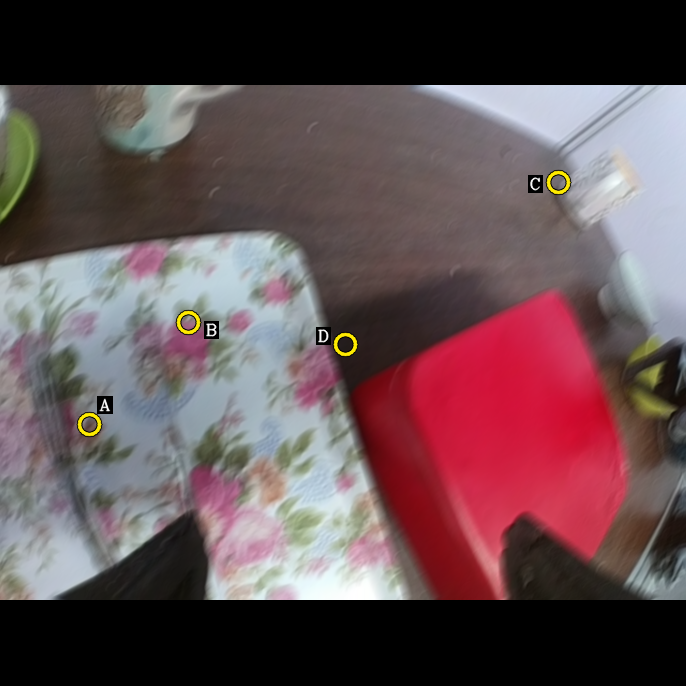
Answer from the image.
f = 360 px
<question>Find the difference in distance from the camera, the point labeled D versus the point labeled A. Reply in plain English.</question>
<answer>The distance from the camera to the point labeled D exceeds that to the point labeled A by 8.1cm.</answer>
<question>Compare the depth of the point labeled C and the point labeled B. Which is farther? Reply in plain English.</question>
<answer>In this photo, of the point labeled C and the point labeled B, the more distant one is the point labeled C.</answer>
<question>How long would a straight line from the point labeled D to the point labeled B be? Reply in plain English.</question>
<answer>The distance separating the point labeled D and the point labeled B is roughly 9.6cm.</answer>
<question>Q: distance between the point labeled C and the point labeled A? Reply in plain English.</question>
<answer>The distance of the point labeled C from the point labeled A is about 68.4cm.</answer>
